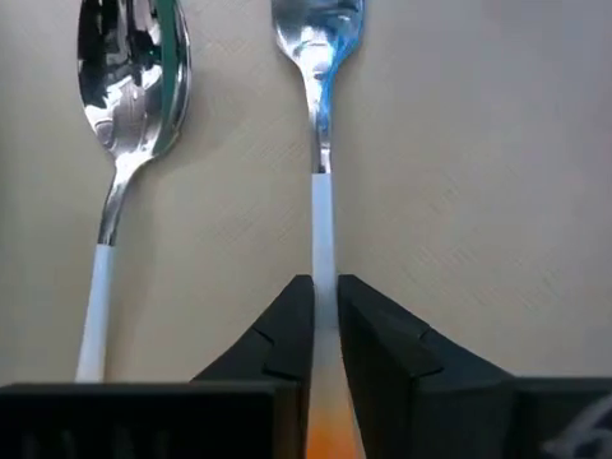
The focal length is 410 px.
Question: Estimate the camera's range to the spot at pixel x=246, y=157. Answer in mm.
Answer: Depth: 121 mm.

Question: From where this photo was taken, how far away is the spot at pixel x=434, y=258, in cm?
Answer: About 11.3 cm from the camera.

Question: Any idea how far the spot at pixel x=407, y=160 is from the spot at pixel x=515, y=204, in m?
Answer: Estimated: 0.030 m.

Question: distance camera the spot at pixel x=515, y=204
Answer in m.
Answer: Estimated at 0.110 m.

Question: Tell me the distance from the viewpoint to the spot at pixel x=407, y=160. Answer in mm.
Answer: Estimated at 114 mm.

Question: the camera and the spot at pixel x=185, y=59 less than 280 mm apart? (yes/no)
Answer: Yes

